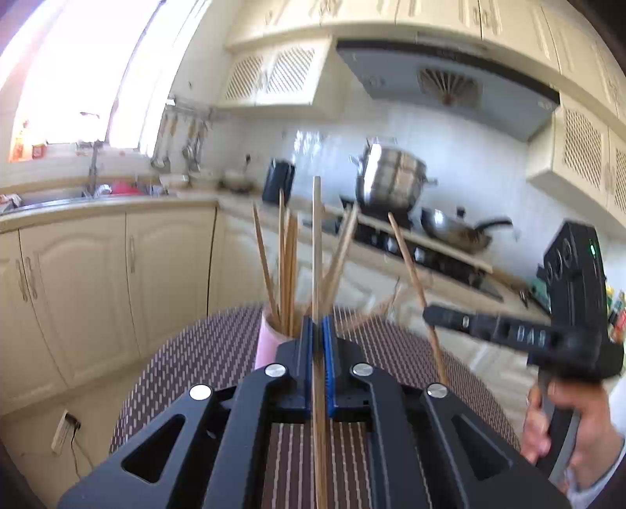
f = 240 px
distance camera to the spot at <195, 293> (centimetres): 104.8
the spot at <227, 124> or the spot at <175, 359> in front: spot at <175, 359>
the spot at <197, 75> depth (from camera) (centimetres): 102.5
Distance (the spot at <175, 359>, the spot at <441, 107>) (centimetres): 140.5
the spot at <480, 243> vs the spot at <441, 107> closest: spot at <480, 243>
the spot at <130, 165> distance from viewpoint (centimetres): 95.7
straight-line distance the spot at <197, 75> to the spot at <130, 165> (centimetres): 69.3
